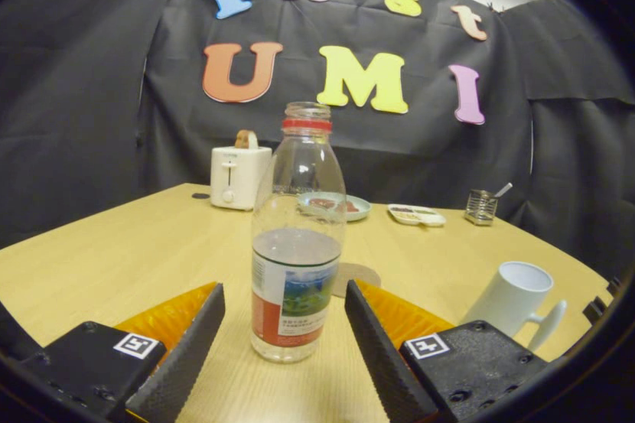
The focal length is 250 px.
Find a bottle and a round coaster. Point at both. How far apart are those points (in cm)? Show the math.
Bottle: at (299, 203), depth ≈ 13.4 cm
Round coaster: at (350, 271), depth ≈ 32.4 cm
Offset in the image plane ≈ 14.5 cm
Depth offset = 32.4 − 13.4 = 19.0 cm
Total distance = √(offset in the image plane² + depth offset²) = √(14.5² + 19.0²) = 23.9 cm
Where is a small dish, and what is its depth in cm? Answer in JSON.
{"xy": [411, 215], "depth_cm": 59.1}
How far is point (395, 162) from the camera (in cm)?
84.6
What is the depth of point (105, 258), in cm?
28.1
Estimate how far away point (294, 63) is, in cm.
83.4
